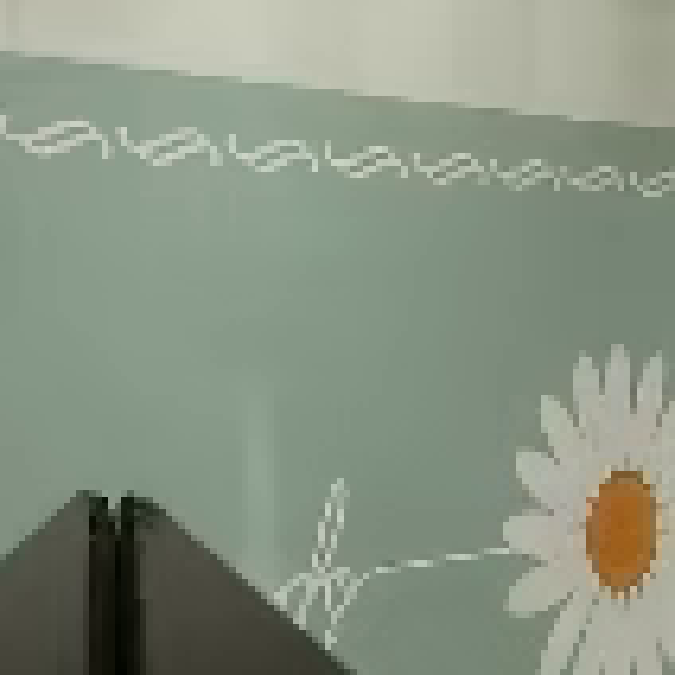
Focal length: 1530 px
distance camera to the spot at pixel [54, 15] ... 0.349 m.
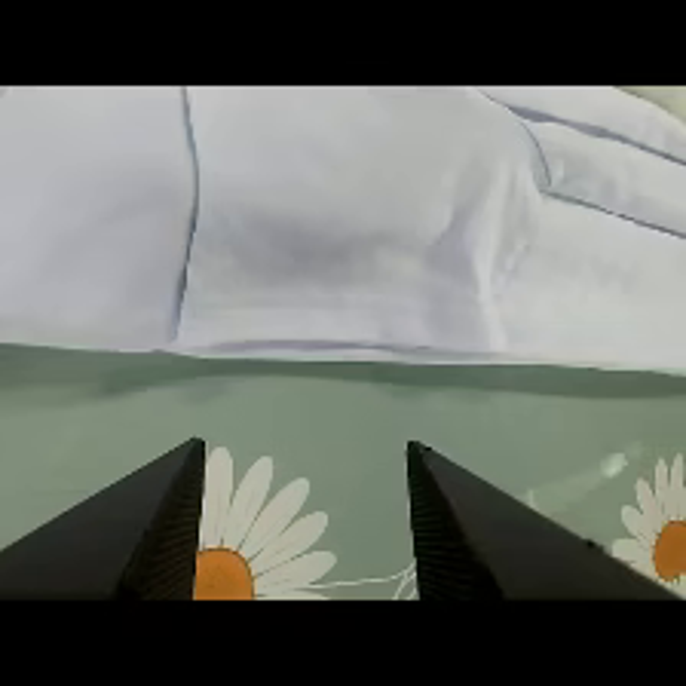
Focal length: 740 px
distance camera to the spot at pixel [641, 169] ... 0.423 m.
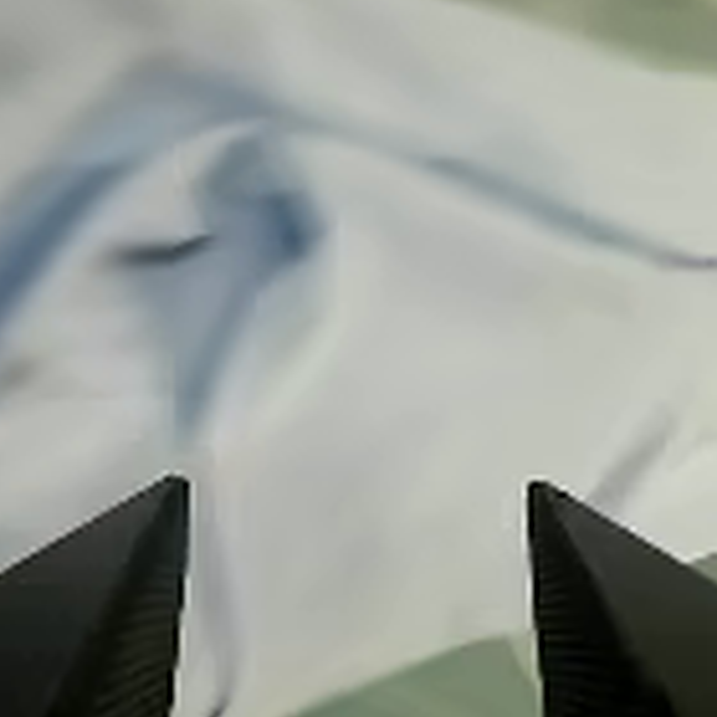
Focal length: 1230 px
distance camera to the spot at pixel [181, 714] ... 0.279 m.
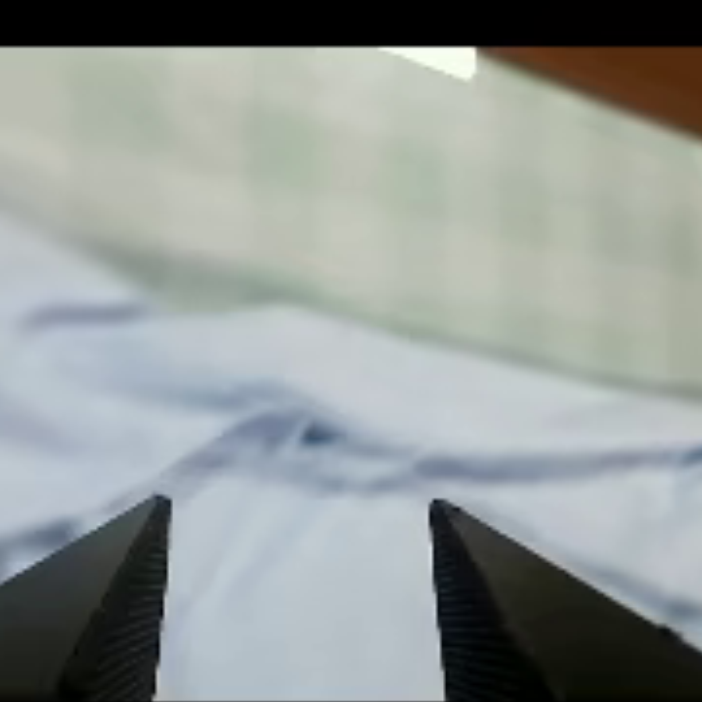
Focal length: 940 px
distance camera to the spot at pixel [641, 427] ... 0.546 m.
